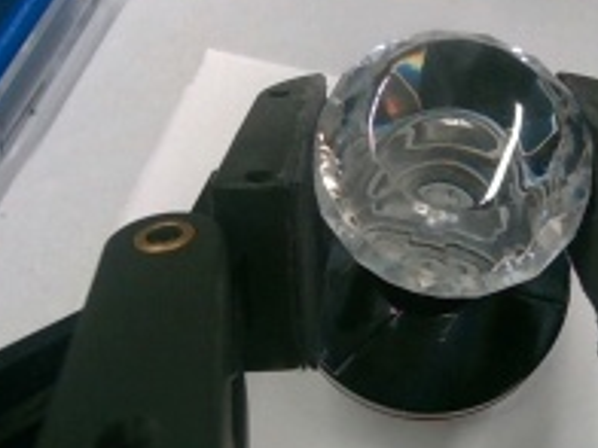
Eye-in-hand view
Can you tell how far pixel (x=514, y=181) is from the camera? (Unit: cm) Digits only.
7.3
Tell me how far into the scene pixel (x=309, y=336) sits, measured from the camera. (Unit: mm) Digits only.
85
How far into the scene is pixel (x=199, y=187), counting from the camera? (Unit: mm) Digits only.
168
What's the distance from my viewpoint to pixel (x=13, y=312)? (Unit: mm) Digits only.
162
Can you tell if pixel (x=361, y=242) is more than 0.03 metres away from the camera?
yes
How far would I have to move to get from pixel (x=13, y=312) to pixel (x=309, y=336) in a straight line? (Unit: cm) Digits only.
10.1
